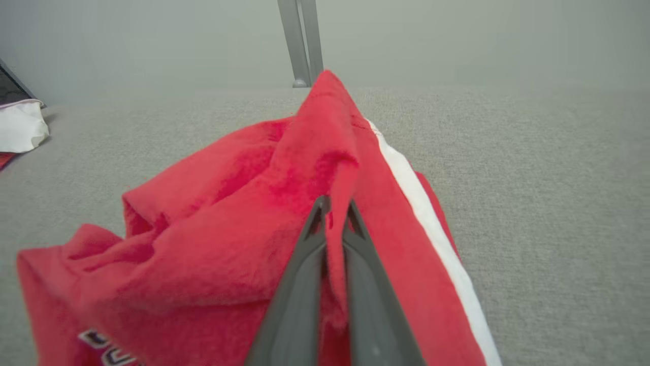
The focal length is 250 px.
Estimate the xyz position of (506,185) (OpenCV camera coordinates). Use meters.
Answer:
(0.131, 0.003, 0.180)

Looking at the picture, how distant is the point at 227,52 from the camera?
60.0 cm

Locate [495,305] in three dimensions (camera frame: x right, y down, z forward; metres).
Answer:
(0.090, 0.065, 0.130)

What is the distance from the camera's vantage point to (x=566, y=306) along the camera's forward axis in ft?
0.411

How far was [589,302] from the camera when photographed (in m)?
0.125

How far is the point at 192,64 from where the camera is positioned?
63.8 cm

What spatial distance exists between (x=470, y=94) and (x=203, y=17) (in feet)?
1.902

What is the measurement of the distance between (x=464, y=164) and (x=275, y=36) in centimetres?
52.4

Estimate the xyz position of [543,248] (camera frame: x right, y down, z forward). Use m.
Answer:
(0.131, 0.040, 0.147)

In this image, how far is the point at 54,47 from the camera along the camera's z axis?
663mm

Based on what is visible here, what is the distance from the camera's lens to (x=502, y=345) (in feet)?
0.388

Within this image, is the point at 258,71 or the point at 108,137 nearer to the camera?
the point at 108,137

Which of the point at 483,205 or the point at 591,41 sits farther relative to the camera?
the point at 591,41

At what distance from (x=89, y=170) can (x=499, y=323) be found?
36.2 centimetres

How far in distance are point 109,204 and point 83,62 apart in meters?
0.785

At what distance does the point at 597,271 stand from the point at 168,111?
16.64 inches

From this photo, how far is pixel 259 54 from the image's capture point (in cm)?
59.3

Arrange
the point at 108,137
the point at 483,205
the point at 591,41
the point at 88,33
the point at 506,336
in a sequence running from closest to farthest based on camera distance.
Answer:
the point at 506,336, the point at 483,205, the point at 108,137, the point at 591,41, the point at 88,33

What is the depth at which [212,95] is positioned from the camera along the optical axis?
0.338m

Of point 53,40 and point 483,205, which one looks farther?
point 53,40

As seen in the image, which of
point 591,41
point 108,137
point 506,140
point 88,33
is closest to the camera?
point 506,140

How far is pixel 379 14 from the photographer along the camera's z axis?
493 millimetres

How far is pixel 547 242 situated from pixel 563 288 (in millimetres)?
28
